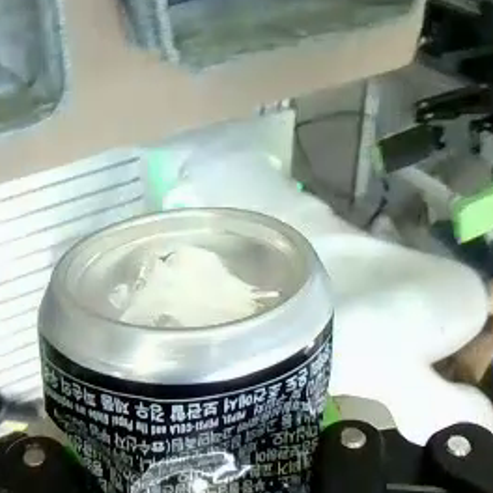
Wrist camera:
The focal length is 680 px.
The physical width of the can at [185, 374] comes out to 4.8 cm.
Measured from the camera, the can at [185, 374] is 9.5 cm away.
